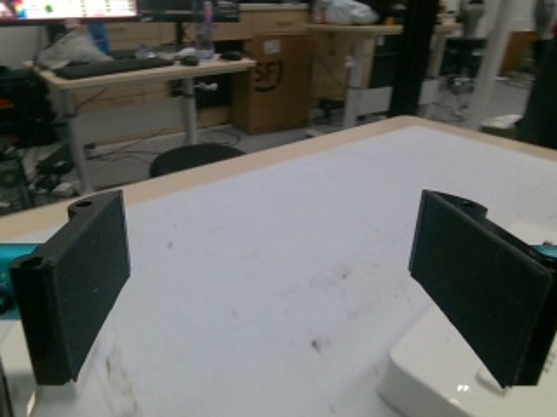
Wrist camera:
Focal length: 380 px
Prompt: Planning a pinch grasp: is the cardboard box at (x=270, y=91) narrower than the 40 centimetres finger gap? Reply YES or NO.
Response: NO

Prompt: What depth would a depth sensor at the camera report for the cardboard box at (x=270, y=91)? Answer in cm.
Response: 269

